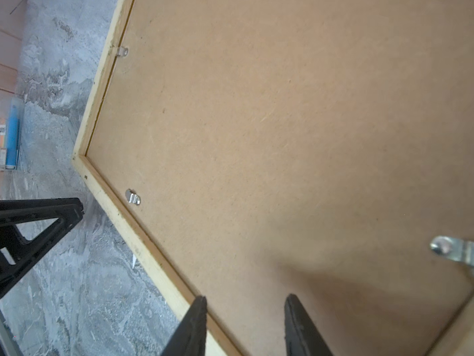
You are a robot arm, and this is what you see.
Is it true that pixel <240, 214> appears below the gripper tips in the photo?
No.
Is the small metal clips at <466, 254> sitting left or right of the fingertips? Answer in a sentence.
The small metal clips at <466, 254> are positioned to the gripper's right.
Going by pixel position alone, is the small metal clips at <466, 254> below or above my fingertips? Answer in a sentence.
The small metal clips at <466, 254> appears above the fingertips in the picture.
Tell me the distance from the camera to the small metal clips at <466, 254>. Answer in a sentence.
In camera coordinates, the small metal clips at <466, 254> have a depth of 8.0 cm.
